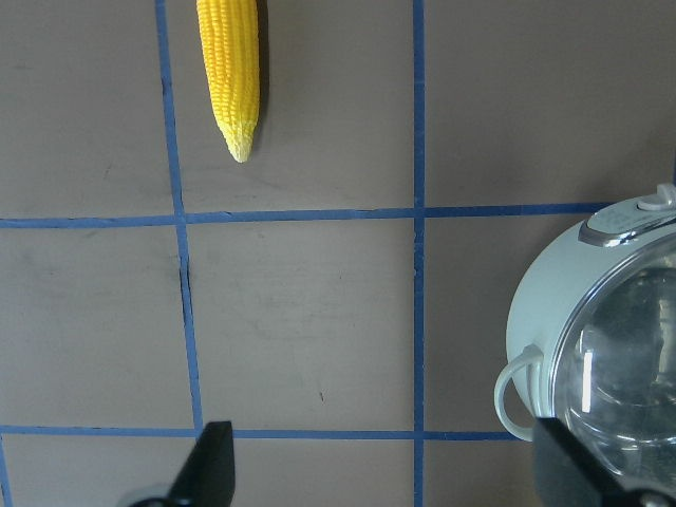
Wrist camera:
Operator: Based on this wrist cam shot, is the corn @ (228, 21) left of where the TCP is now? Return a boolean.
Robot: True
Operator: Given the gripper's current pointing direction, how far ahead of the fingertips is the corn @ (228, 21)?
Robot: Approximately 28.1 cm.
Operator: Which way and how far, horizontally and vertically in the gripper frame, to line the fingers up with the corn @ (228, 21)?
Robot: Left: 10.8 cm, up: 22.9 cm.
